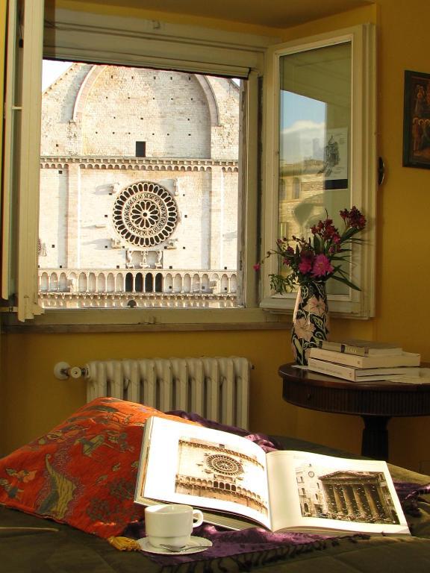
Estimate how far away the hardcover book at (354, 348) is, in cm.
280.5
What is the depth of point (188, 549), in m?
1.197
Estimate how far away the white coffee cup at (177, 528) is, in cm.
116.4
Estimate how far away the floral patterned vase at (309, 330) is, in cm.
309.4
